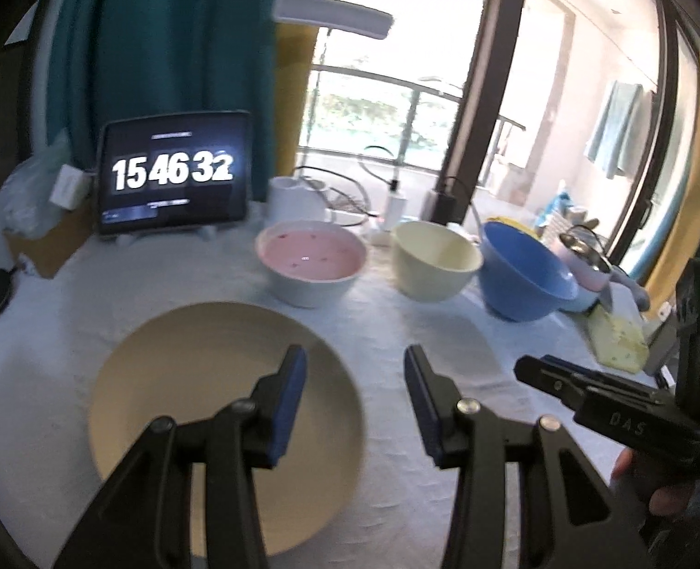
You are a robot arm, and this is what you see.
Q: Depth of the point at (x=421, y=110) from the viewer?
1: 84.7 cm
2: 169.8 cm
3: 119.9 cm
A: 2: 169.8 cm
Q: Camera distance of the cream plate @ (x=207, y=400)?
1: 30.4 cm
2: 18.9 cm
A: 2: 18.9 cm
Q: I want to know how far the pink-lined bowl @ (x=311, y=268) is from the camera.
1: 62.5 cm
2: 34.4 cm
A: 2: 34.4 cm
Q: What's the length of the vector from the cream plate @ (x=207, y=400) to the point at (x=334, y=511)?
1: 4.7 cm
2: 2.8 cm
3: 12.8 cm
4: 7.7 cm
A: 3: 12.8 cm
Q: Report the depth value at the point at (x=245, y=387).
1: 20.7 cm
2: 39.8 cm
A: 1: 20.7 cm
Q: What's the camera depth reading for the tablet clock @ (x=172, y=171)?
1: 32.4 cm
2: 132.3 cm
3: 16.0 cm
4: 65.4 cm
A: 1: 32.4 cm
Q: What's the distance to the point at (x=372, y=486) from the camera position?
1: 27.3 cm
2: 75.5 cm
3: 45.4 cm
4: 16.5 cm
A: 4: 16.5 cm
